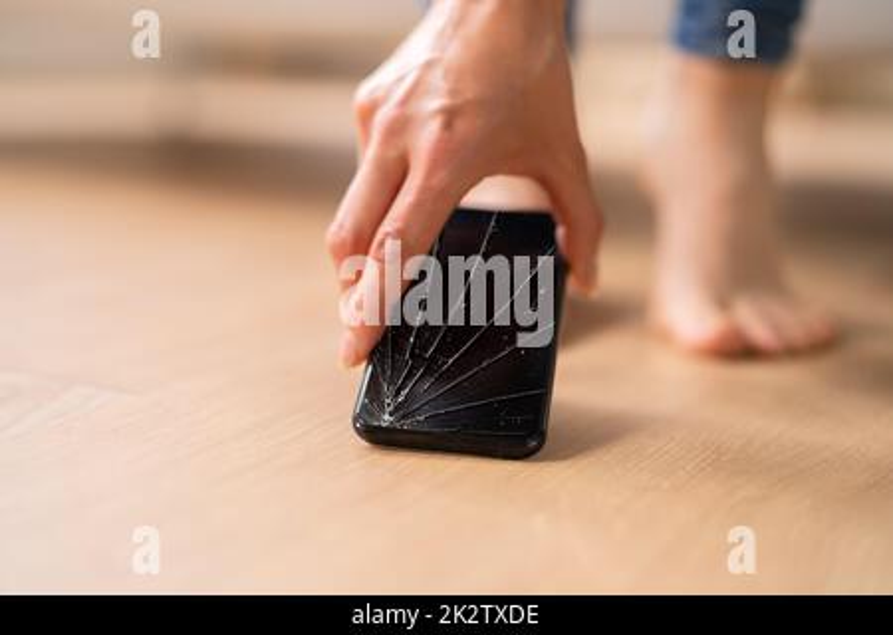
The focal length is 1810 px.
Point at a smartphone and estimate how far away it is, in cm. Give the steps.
Location: (471, 342)
Endpoints: (423, 447), (530, 213)
Apparent size = √((530 − 423)² + (447 − 213)²) = 257 px
Real size ≈ 9.6 cm
Distance from the camera = focal length × real size ÷ apparent size = 1810 × 9.6 ÷ 257 = 67.6 cm
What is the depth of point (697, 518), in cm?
61.2
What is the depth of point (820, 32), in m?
1.02
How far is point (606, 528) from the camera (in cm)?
60.0
